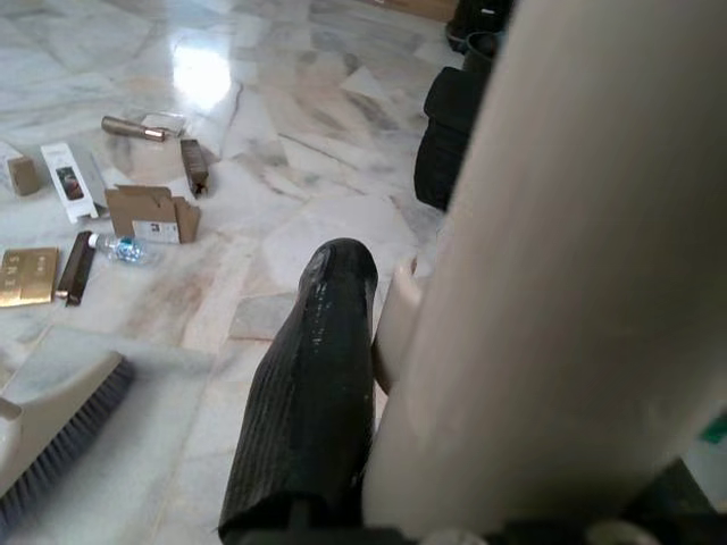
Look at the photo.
[request] How far from the camera would you say the point at (x=261, y=492) is? [millimeters]
[reply] 62
[request] What's the z-distance of the point at (x=251, y=200) from the camera? [millimeters]
[reply] 1119
[request] Checking: how far is the point at (x=65, y=449) from my camera right now? [millimeters]
[reply] 645
